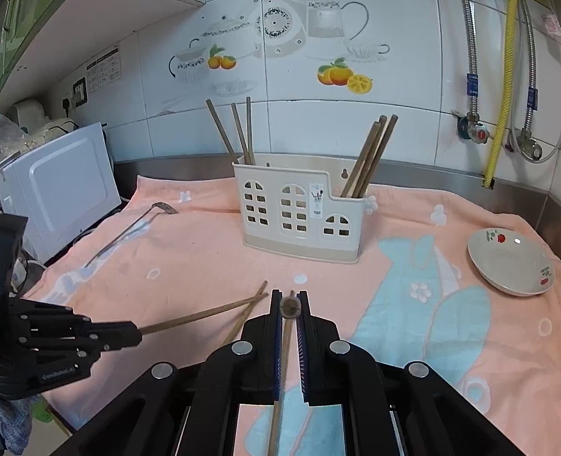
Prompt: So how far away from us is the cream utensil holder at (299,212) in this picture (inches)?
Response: 14 in.

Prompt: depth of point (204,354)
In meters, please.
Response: 0.25 m.

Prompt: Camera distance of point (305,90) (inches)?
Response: 17 in.

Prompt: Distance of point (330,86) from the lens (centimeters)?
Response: 41 cm.

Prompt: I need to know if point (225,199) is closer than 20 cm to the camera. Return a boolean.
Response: False

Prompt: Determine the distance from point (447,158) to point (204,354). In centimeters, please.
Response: 51 cm.

